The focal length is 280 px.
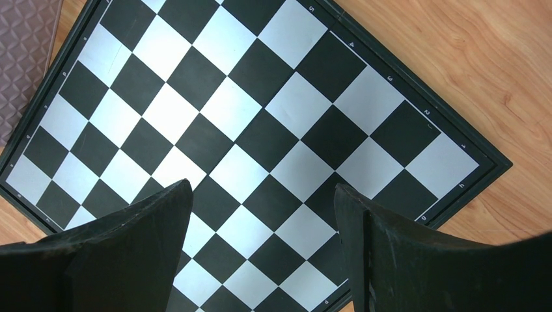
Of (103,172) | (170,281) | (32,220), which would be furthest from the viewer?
(32,220)

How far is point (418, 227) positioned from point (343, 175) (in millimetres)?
125

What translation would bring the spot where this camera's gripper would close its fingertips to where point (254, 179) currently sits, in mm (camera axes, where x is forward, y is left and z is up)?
(73, 9, -2)

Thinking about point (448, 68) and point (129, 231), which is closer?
point (129, 231)

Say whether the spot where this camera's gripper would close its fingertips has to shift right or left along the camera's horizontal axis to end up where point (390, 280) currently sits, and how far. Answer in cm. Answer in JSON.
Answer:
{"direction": "right", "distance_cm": 3.8}

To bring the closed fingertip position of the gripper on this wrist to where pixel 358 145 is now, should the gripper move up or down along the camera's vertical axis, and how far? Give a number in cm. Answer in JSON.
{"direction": "up", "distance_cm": 2.4}

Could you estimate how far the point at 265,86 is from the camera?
207 mm

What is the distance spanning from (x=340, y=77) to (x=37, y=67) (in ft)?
0.858

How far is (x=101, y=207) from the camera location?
24.9 centimetres

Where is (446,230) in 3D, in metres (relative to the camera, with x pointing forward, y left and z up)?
(0.229, -0.143, -0.063)

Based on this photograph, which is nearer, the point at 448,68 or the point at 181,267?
the point at 448,68

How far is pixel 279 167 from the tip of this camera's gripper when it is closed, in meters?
0.069

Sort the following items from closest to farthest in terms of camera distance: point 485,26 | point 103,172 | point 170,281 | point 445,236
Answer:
point 445,236 → point 170,281 → point 485,26 → point 103,172

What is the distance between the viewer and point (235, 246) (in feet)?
0.776

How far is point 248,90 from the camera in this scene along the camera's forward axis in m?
0.209

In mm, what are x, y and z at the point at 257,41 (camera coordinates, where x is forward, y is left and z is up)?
(202, 11, 82)

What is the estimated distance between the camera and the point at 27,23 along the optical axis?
0.723ft

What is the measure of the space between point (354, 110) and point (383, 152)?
0.038 meters

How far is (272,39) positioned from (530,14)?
0.178 meters

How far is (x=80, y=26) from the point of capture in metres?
0.219

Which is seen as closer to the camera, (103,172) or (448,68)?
(448,68)

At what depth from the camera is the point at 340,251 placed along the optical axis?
22.4cm

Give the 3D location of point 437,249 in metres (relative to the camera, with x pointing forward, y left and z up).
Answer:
(0.057, -0.034, -0.020)

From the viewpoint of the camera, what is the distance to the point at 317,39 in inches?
7.70

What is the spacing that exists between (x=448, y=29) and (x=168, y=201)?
219mm

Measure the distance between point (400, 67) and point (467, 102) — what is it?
65mm

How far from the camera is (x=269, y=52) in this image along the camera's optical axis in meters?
0.202
